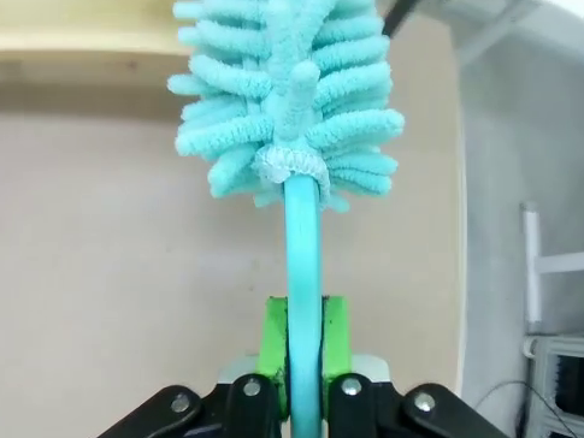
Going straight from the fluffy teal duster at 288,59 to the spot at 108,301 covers 0.31 meters.
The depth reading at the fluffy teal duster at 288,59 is 0.12 meters.
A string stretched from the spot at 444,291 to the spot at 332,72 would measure 0.35 meters.
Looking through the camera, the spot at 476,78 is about 1.45 meters away.
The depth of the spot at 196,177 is 0.39 meters.
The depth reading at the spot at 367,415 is 0.09 meters.
